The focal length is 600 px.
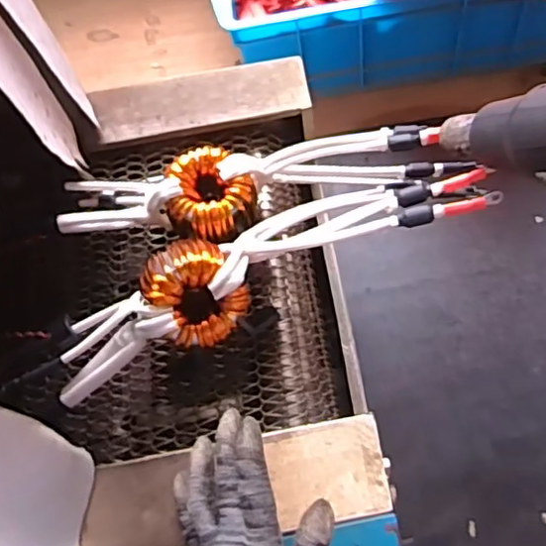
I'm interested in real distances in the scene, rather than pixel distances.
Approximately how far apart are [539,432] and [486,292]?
17.2cm

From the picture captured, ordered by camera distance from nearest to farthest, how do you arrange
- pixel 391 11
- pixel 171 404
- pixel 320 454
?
pixel 320 454 < pixel 171 404 < pixel 391 11

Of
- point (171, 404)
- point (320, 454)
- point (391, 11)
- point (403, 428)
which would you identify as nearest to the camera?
point (320, 454)

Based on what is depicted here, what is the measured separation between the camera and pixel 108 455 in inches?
19.93

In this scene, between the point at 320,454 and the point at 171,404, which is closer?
the point at 320,454

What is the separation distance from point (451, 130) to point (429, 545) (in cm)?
42.3

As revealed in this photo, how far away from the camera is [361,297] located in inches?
29.00

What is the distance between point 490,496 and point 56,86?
0.587 metres

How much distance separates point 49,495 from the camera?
40.8 centimetres

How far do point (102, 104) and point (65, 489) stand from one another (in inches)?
14.85

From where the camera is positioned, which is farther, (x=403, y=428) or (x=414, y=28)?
(x=414, y=28)

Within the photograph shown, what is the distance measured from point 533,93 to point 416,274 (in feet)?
1.238

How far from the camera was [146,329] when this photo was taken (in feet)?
1.553

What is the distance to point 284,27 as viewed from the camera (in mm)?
766

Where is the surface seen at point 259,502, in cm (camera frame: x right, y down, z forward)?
(-0.6, 14.5, 39.5)

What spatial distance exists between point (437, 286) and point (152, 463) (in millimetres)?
414

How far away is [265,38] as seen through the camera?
0.773 m

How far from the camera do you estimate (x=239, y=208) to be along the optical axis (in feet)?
1.714

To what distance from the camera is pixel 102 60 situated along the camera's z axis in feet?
3.159

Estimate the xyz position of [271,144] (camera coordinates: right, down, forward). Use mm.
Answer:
(1, -135, 620)

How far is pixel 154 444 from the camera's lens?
0.506 metres

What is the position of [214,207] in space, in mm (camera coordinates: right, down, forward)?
(-47, -57, 516)
